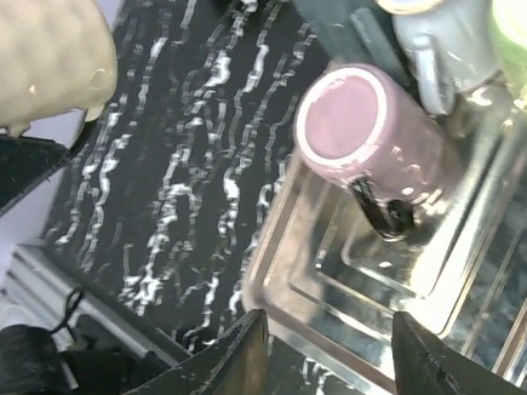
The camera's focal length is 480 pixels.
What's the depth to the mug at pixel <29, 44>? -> About 275 mm from the camera.
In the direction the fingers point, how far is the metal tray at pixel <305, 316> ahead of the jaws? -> Around 155 mm forward.
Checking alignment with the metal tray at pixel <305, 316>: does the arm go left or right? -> Confirmed: left.
